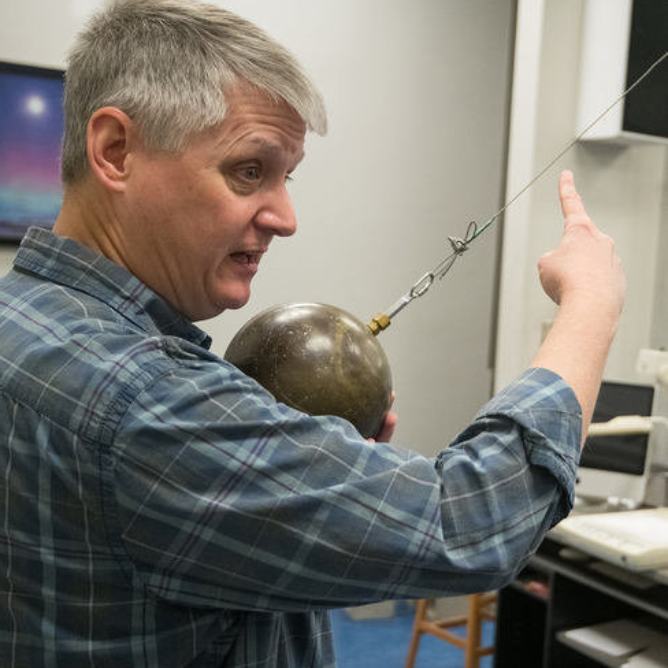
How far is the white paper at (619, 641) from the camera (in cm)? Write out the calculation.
Endpoints: (562, 634), (663, 635)
True size ≈ 32.7 cm
Apparent size = sqrt((663 - 562)^2 + (635 - 634)^2) = 101 px
Focal length ≈ 780 px
Depth = focal length * true size / apparent size = 780 * 32.7 / 101 = 252.5 cm
